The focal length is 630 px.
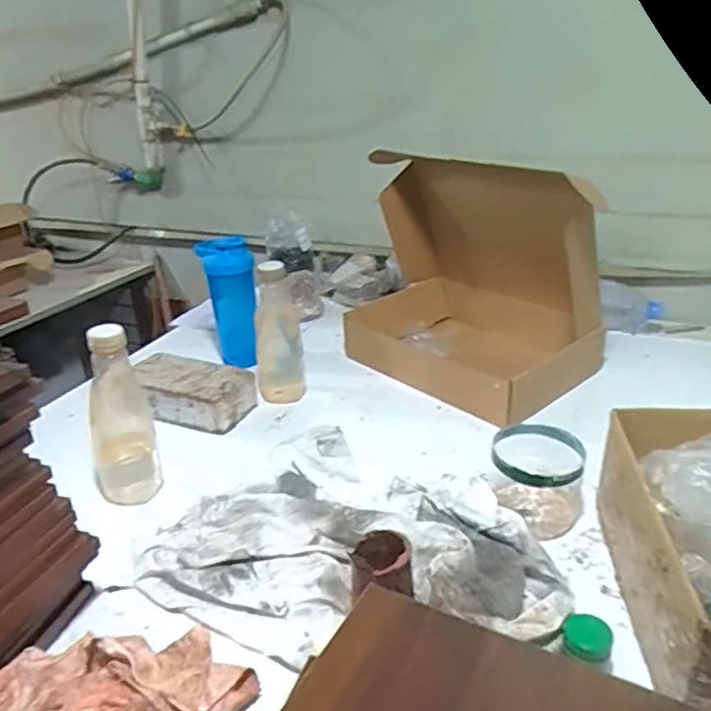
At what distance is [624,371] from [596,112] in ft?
2.39

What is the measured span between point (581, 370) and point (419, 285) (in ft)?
1.25

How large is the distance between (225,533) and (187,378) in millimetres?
353

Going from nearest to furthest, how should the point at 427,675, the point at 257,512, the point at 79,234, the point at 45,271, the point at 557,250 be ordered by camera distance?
the point at 427,675
the point at 257,512
the point at 557,250
the point at 45,271
the point at 79,234

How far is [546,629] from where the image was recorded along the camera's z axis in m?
0.57

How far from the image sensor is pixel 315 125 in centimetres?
143.6

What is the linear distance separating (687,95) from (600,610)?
127.4 centimetres

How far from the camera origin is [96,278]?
2.04m

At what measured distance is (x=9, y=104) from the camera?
7.860 feet

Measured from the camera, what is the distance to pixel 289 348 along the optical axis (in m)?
1.04

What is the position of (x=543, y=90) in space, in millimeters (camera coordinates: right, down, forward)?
(432, -610, 1457)

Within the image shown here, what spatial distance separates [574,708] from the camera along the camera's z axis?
0.44 m

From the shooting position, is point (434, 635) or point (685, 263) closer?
point (434, 635)

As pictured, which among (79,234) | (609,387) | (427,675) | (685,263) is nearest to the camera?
(427,675)

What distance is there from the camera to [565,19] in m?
1.37

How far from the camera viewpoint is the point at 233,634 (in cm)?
62.3

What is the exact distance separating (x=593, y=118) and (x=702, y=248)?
48.5 cm

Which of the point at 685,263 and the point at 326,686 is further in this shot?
the point at 685,263

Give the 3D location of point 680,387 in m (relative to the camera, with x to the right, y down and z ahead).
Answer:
(0.526, 0.051, 1.024)

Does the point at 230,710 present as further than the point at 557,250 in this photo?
No

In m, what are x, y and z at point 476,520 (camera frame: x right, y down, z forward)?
(0.134, 0.182, 0.699)

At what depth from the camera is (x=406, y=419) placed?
98.4 centimetres

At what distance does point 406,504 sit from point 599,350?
49.7 centimetres
